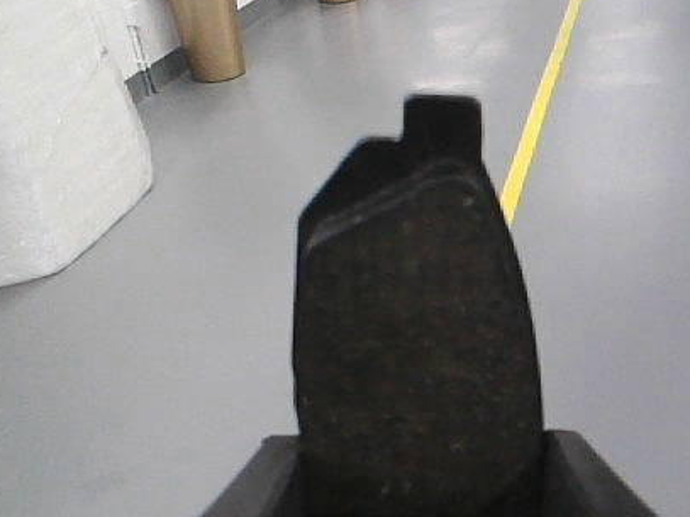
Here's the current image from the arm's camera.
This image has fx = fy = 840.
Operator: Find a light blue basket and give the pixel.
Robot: I can't find the light blue basket in this picture.
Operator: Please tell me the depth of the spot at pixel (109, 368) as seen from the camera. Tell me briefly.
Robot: 6.6 ft from the camera.
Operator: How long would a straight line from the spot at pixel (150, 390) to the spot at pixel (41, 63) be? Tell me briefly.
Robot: Approximately 3.3 ft.
